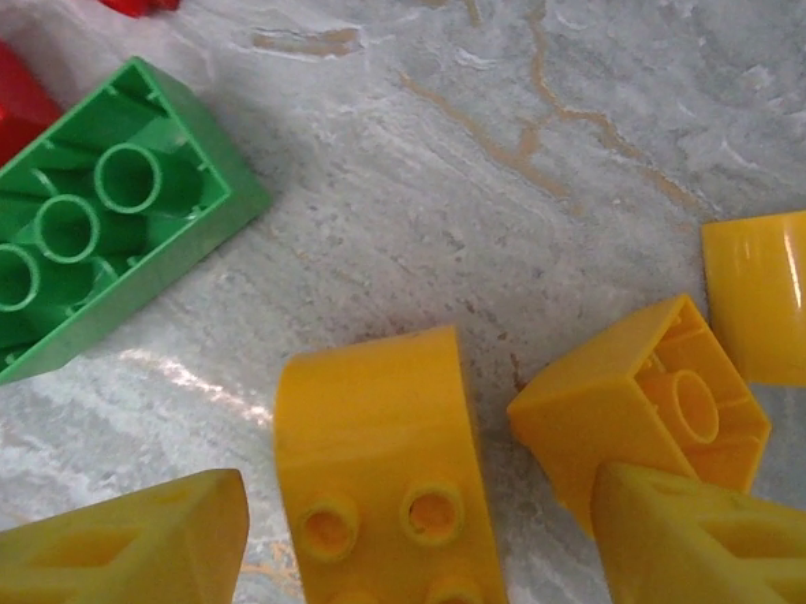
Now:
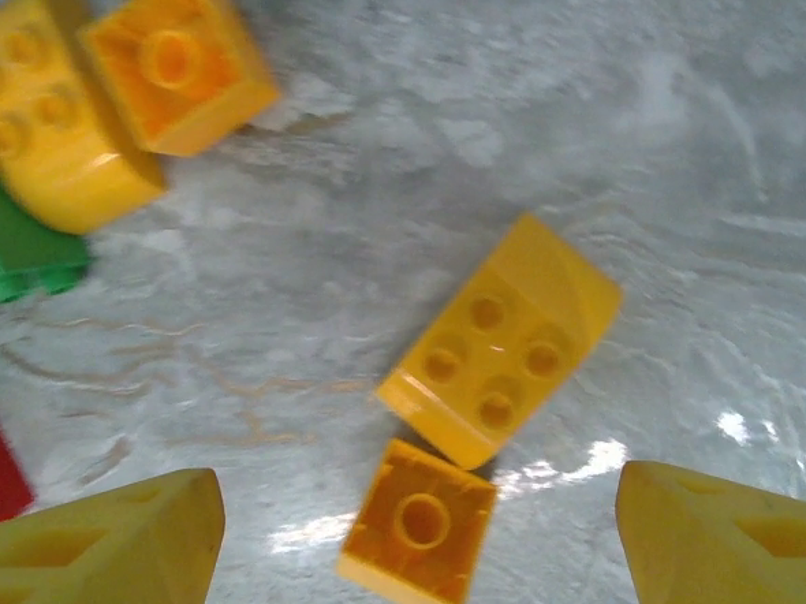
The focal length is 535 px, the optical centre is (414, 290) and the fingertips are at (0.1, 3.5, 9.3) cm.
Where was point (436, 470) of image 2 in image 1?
[719, 360]
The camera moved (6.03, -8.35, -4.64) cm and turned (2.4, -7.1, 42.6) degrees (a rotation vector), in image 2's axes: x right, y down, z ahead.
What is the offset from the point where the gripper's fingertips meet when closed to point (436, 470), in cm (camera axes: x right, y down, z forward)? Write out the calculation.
Same point in image 1: (719, 360)
Lens distortion: small
With the camera's turn undone = (719, 360) rotated by (-2.4, 7.1, -42.6) degrees = (779, 119)
Disparity in y = 119 - 470 = -351 px
Pixels from centre = 119 - 290 = -171 px
Depth = (focal length · move down - pixels from centre · move ahead) / disparity = (535 · (-8.35) - (-171) · (-4.64)) / (-351) = (-4467.25 - 793.44) / (-351) = -5260.69 / (-351) = 15.0 cm
Right of the camera = (x - centre x) · depth / focal length = (436 - 414) · 15.0 / 535 = 0.6 cm
Down from the camera = (y - centre y) · depth / focal length = (470 - 290) · 15.0 / 535 = 5.0 cm
Offset = (right, down, depth) - fingertips = (0.6, 5.0, 15.0) - (0.1, 3.5, 9.3) = (0.5, 1.5, 5.7) cm
Between the fingers? no
